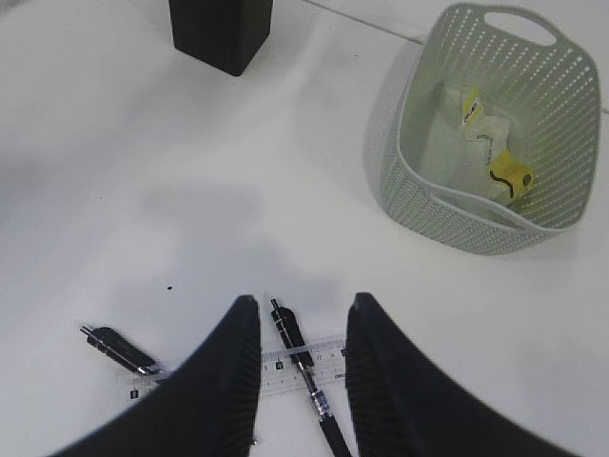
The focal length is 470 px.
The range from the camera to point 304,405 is 33.8 centimetres.
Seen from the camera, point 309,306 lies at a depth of 37.2 centimetres.
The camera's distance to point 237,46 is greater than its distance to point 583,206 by 8.7 centimetres.
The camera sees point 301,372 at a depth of 34.0 centimetres.
